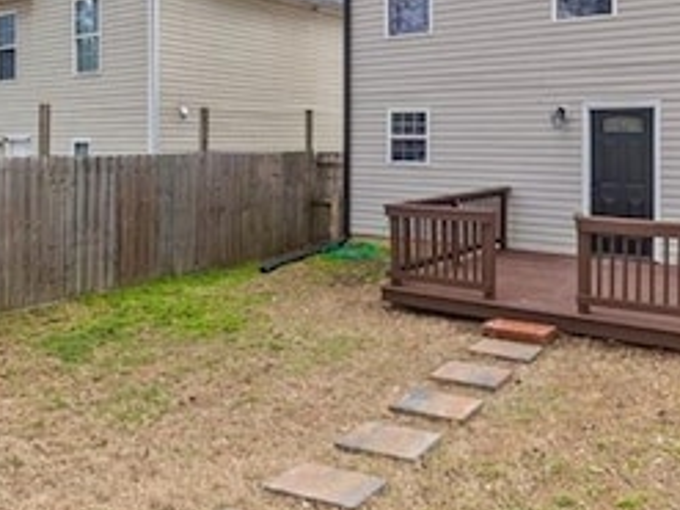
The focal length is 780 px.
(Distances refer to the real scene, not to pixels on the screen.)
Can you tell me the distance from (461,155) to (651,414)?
6.43m

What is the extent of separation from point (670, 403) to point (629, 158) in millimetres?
4991

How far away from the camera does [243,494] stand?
4.32 m

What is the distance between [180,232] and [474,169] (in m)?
4.17

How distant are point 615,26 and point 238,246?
609 cm

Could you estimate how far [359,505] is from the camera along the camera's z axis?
412 centimetres

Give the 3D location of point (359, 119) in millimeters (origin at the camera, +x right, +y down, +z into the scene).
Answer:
(326, -2179, 12286)

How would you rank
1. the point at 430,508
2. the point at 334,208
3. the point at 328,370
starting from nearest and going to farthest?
1. the point at 430,508
2. the point at 328,370
3. the point at 334,208

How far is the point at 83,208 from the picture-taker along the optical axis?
30.9ft

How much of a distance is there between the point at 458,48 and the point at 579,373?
6.16m

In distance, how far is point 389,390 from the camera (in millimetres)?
5997

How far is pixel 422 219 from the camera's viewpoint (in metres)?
8.43

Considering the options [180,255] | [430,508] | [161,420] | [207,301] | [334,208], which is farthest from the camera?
[334,208]

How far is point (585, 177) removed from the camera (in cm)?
1017

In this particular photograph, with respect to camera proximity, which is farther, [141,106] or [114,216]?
[141,106]

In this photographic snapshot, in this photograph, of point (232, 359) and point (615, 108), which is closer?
point (232, 359)

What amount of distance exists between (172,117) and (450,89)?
5.52 metres

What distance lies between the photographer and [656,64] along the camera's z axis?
9276 millimetres

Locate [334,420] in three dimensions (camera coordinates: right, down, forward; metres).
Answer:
(-0.01, 1.04, 5.44)

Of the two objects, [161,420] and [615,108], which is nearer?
[161,420]

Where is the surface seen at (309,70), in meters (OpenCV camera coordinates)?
(-0.64, -4.05, 16.72)

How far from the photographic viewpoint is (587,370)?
20.7 ft

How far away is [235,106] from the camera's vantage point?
15309mm
